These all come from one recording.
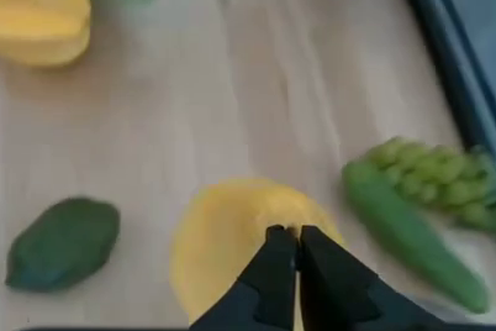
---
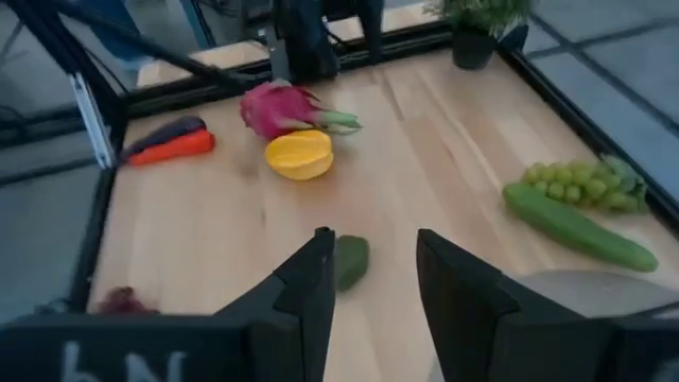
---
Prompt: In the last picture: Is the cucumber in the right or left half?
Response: right

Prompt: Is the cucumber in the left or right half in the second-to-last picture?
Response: right

